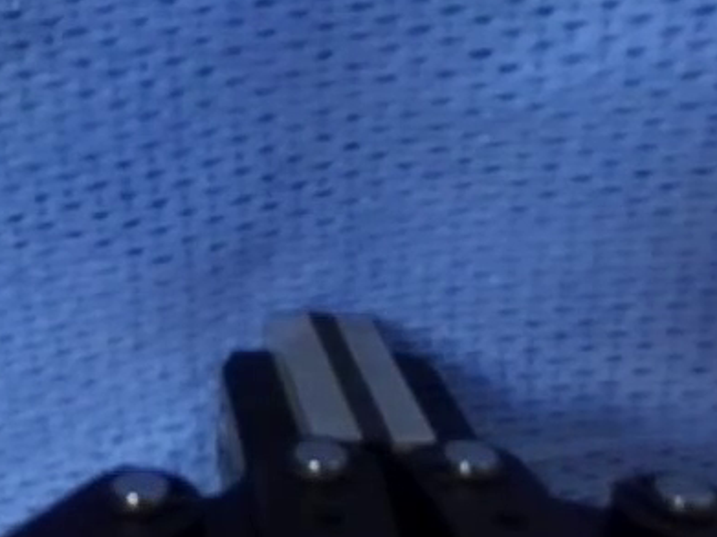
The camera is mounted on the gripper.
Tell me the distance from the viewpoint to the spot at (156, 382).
17.3cm
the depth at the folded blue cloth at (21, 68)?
14.9cm
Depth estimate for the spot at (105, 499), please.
11.8cm
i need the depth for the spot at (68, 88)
15.1cm
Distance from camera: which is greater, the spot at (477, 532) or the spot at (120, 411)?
The spot at (120, 411)
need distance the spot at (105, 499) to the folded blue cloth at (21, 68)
5.5cm
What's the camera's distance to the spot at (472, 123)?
16.5cm
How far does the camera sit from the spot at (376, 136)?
16.4cm
